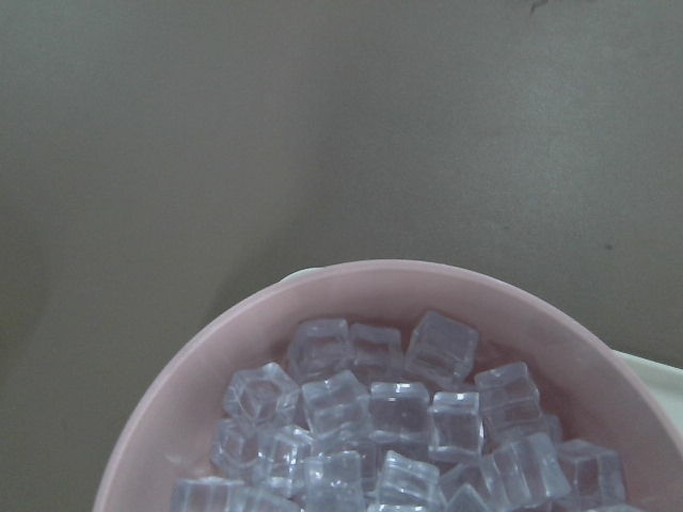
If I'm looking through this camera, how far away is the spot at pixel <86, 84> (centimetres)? 32.9
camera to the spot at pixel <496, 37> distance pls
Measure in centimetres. 30.7
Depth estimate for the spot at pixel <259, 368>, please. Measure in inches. 8.4
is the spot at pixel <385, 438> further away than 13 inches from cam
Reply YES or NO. NO
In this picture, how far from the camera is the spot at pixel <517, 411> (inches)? 7.7
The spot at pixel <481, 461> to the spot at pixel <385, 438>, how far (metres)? 0.038
